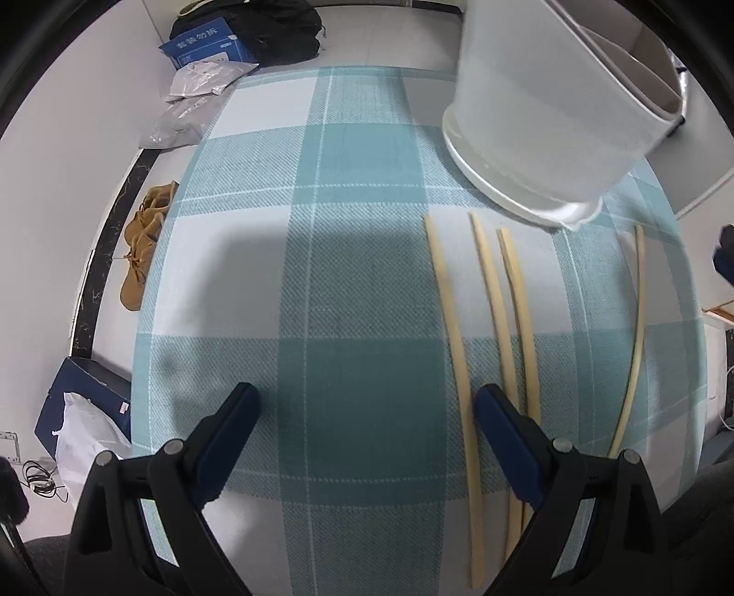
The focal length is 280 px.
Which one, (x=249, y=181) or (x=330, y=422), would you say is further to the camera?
(x=249, y=181)

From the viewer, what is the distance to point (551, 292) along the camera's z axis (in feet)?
0.42

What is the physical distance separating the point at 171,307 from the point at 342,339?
9.4 cm

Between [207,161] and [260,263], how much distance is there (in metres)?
0.10

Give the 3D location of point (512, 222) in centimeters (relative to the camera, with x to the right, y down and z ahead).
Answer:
(8.2, -5.1, 13.9)

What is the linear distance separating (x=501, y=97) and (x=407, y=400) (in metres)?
0.14

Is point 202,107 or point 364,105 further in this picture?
point 202,107

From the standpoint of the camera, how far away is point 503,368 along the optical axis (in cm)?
11.8

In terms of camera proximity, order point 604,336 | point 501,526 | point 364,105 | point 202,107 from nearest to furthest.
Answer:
1. point 501,526
2. point 604,336
3. point 364,105
4. point 202,107

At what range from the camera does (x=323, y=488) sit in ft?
0.35

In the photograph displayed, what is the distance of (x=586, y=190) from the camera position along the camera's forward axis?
0.323 ft

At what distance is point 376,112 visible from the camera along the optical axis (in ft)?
0.53

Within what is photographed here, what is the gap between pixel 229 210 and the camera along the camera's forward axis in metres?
0.14

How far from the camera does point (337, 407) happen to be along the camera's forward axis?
11.5cm

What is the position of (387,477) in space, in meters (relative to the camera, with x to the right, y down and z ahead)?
(0.009, 0.071, 0.107)

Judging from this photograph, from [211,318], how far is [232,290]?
18 millimetres

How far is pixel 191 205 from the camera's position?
0.14 m
